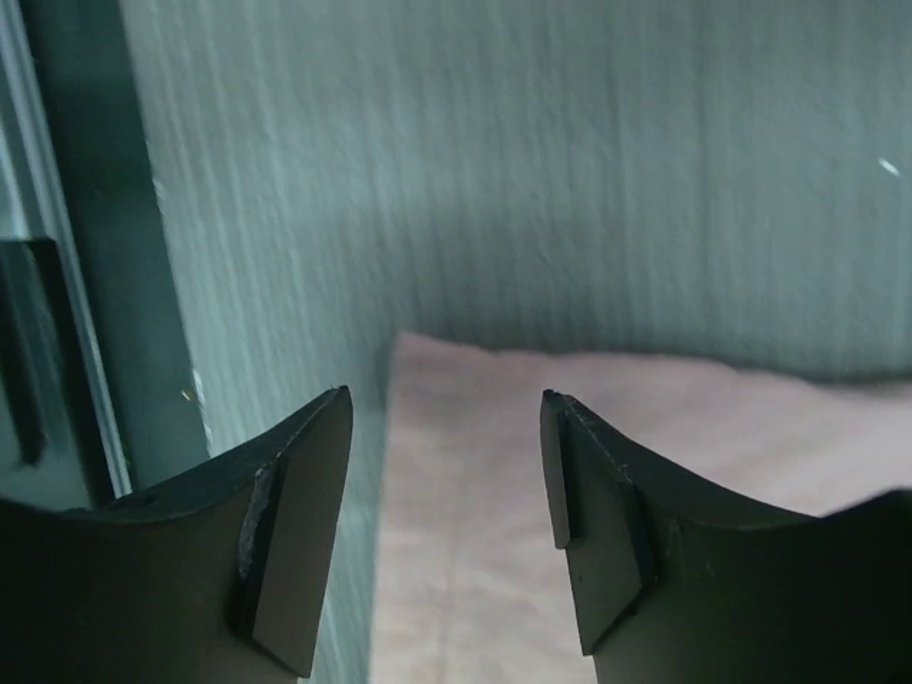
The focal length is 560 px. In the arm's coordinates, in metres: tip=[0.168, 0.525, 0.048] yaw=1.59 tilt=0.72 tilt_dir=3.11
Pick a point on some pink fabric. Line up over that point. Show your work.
Pink fabric: pixel (473, 609)
Spot straight below the gripper: (445, 387)
Gap right in the image: about 0.011 m
Gap up in the image: about -0.077 m
Image right, in the arm's axes = (cos(yaw), sin(yaw)) = (cos(1.59), sin(1.59)) = (-0.019, 1.000)
Image up, in the arm's axes = (-sin(yaw), cos(yaw)) = (-1.000, -0.019)
Move = gap right * image right + gap up * image up = 0.011 * (-0.019, 1.000) + (-0.077) * (-1.000, -0.019) = (0.077, 0.012) m
Goal = tip + move = (0.168, 0.525) + (0.077, 0.012) = (0.245, 0.537) m
Length of the move = sqrt(0.077^2 + 0.012^2) = 0.078 m
Lined up already (within 0.02 m)? 0.078 >= 0.02, so no
